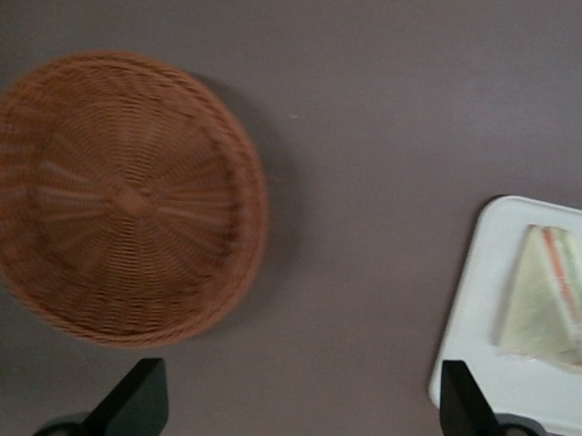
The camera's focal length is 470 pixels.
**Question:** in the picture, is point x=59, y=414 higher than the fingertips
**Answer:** No.

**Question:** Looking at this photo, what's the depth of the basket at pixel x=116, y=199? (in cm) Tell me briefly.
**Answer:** Close to 48.7 centimetres.

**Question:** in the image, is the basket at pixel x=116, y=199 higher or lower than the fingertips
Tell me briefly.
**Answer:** In the image, the basket at pixel x=116, y=199 appears higher than the fingertips.

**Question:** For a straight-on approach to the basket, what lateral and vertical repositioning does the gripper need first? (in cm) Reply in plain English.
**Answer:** Needs 22.2 centimetres left and 1.6 centimetres up to point at the basket.

